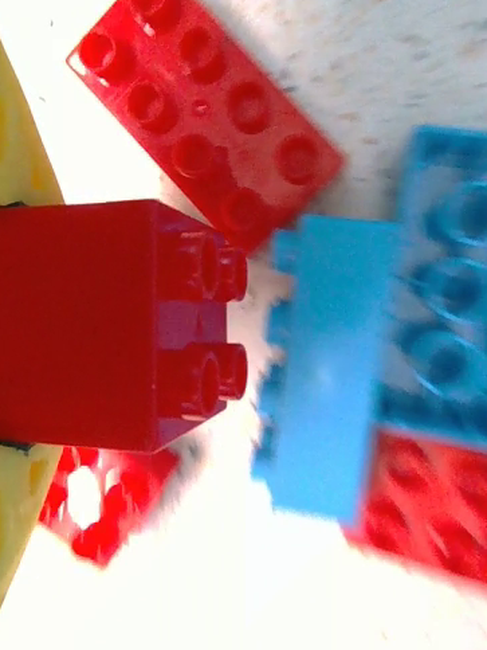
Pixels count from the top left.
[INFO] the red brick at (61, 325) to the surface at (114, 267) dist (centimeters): 1.0
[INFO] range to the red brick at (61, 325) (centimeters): 6.5
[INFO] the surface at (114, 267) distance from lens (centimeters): 6.3
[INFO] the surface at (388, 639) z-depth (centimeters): 14.5
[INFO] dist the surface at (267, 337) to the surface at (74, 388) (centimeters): 5.5
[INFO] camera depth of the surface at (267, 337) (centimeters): 11.3
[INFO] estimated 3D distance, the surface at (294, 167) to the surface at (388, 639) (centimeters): 12.8
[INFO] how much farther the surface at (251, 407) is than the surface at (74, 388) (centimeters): 7.7
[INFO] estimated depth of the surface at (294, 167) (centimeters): 11.5
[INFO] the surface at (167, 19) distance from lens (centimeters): 11.3
